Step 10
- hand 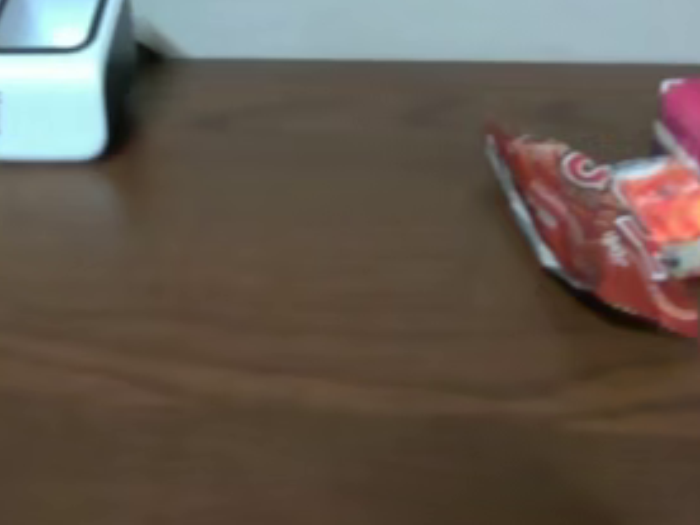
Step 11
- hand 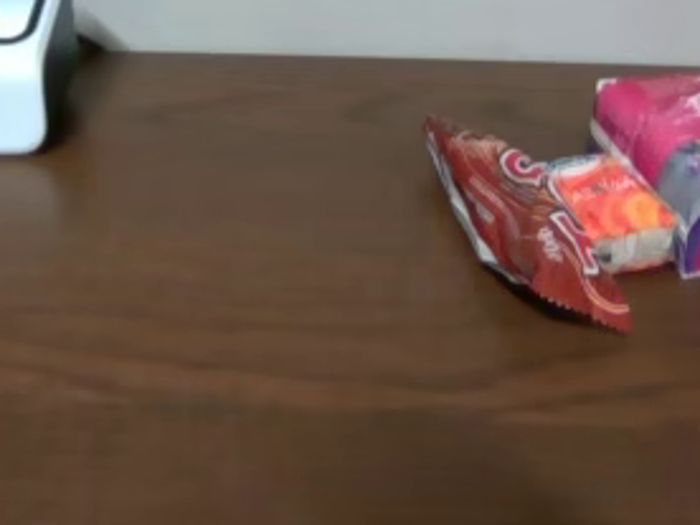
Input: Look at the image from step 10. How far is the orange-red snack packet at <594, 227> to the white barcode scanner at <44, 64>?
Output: about 30.4 centimeters
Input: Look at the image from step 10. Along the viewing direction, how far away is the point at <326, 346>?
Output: about 36.2 centimeters
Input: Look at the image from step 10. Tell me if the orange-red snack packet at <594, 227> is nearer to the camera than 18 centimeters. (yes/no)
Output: no
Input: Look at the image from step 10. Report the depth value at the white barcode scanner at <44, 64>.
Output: about 44.4 centimeters
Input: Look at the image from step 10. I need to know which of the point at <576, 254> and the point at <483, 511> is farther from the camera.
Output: the point at <576, 254>
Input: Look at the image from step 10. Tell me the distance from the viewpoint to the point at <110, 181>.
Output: about 47.0 centimeters
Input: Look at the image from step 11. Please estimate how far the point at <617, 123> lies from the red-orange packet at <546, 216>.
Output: about 10.7 centimeters
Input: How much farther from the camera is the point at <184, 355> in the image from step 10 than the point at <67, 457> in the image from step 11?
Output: 5.0 centimeters
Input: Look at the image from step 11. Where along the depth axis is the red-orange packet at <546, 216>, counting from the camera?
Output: about 37.4 centimeters
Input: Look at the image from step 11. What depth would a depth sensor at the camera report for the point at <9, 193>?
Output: about 44.0 centimeters
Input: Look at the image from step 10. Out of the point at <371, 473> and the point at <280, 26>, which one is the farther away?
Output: the point at <280, 26>
